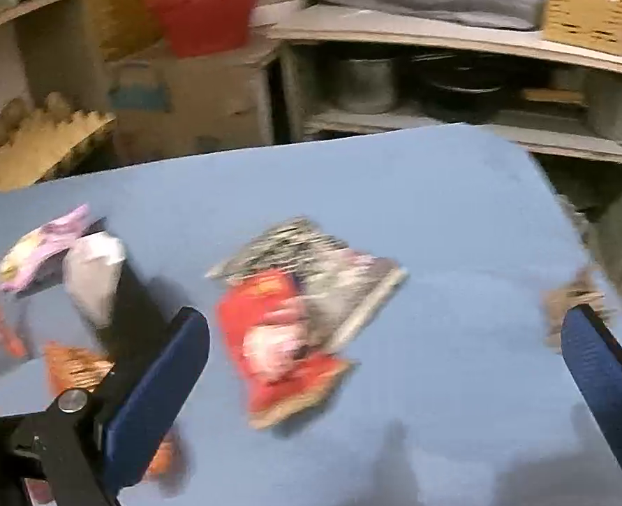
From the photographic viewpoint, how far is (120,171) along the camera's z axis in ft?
1.512

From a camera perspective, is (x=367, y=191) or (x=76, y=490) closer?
(x=76, y=490)

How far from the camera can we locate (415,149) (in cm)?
44.4

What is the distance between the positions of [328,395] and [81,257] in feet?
0.594

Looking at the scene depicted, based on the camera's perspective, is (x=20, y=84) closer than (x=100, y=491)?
No

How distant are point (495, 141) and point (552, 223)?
15.7 centimetres

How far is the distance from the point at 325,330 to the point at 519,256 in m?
0.164

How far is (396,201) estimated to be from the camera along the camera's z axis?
384mm

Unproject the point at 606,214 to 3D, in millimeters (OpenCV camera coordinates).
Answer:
(683, -70, 831)

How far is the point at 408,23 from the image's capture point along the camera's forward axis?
0.674 m

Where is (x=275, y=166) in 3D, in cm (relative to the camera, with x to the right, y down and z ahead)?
(-3.8, -8.9, 44.2)

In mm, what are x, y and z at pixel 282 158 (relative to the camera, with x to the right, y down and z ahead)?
(-32, -100, 454)

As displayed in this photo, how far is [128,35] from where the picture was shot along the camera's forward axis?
78.9cm

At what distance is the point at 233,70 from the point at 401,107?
37.4 cm

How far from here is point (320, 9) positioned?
79.1 cm

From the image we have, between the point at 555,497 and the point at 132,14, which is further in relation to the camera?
the point at 132,14

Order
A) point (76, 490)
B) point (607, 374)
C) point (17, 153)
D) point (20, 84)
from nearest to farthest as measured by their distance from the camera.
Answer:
1. point (76, 490)
2. point (607, 374)
3. point (17, 153)
4. point (20, 84)

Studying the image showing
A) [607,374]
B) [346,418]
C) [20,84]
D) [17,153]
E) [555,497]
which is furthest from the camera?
[20,84]

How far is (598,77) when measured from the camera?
647mm

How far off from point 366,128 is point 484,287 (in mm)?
580

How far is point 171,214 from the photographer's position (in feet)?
1.312

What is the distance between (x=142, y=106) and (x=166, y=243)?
0.494 metres

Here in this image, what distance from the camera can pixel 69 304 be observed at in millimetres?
328
